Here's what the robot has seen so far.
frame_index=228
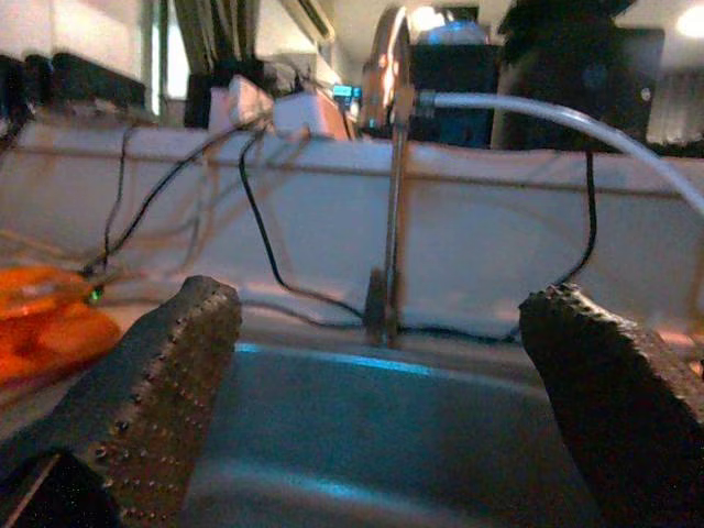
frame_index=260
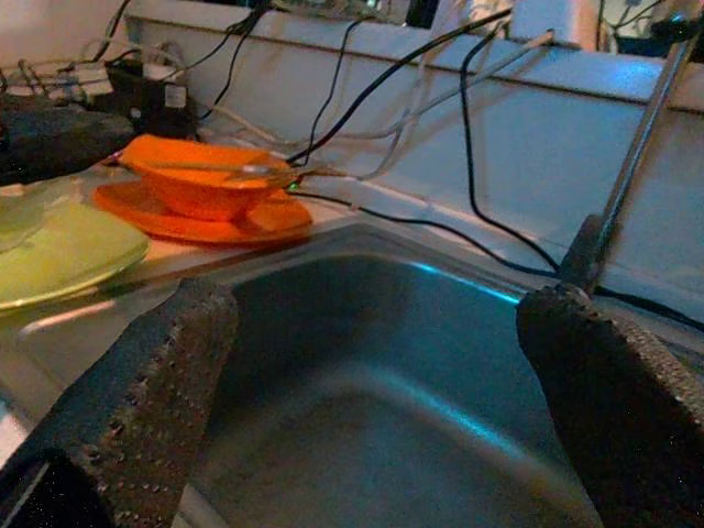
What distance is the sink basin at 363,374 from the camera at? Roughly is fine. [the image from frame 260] roughly 20 inches
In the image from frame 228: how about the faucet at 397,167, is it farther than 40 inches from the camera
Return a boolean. false
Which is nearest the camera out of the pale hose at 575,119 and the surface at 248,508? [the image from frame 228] the pale hose at 575,119
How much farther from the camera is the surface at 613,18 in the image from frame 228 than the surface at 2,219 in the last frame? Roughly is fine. 9 inches
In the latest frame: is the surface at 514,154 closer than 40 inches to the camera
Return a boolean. true
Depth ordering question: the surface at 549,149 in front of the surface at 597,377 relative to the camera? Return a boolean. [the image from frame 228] false
